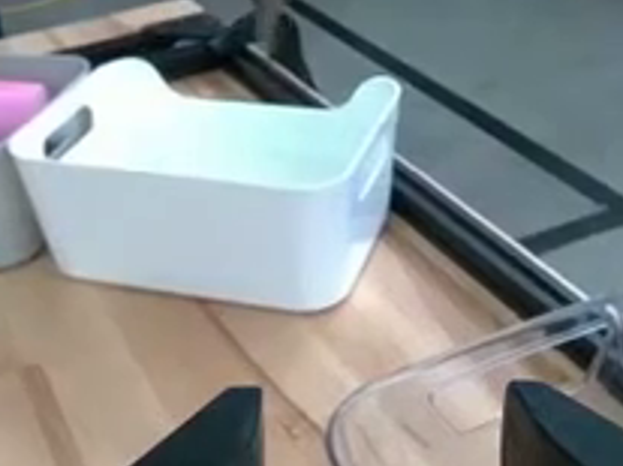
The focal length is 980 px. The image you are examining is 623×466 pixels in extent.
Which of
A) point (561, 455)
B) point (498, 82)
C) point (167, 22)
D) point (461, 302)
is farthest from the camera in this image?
point (498, 82)

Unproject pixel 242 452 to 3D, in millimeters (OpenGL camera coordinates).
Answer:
(-6, -20, -87)

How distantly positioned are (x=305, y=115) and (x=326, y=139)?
0.02m

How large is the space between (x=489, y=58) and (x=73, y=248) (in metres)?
2.46

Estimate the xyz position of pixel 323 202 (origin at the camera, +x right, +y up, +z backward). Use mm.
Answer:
(6, 14, -486)

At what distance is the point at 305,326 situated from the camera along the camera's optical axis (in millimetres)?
516

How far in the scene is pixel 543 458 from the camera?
9.2 cm

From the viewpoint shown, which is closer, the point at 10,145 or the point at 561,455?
the point at 561,455

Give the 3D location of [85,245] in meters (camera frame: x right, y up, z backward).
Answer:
(-0.124, -0.007, -0.544)

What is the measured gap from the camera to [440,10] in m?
3.22

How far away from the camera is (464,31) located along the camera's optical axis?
3.06 meters

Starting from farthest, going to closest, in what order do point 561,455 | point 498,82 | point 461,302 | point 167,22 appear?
point 498,82, point 167,22, point 461,302, point 561,455

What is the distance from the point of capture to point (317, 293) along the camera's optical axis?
51.6 cm

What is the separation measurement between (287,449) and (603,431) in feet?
1.18

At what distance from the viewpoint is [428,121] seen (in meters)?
2.56

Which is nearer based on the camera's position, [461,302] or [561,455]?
[561,455]

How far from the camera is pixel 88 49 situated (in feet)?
2.72

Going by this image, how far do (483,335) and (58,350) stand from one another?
0.22 meters

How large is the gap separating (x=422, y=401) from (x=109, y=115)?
0.936 feet

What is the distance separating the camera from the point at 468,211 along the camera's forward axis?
57.4 centimetres

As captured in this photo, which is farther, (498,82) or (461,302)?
(498,82)

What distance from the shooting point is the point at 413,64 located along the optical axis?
286.3 cm

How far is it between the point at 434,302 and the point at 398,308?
0.064 feet
